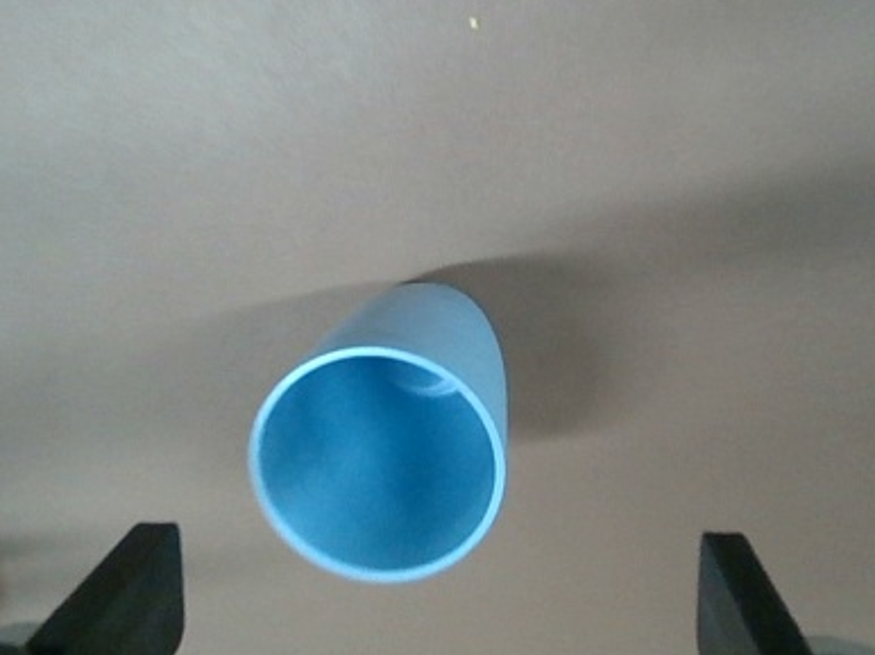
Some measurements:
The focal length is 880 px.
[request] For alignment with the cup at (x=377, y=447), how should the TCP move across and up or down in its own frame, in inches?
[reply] Left 1.4 inches, down 1.2 inches.
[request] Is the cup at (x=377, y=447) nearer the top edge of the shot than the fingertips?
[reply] Yes.
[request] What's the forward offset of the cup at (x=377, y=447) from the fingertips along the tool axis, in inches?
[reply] Approx. 6.7 inches.
